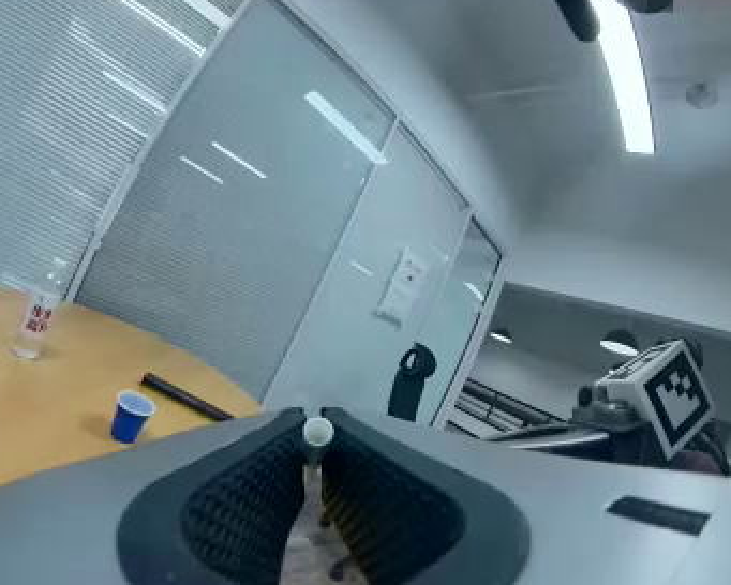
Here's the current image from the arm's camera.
- the spot at 262,129 depth estimate: 1.33 m
- the spot at 526,328 range from camera: 5.52 m
- the spot at 106,286/the spot at 318,161 closer to camera: the spot at 106,286
- the spot at 506,313 z-depth: 5.86 m
- the spot at 116,106 depth (from camera): 0.89 m
- the spot at 106,286 distance from the spot at 526,328: 5.92 m
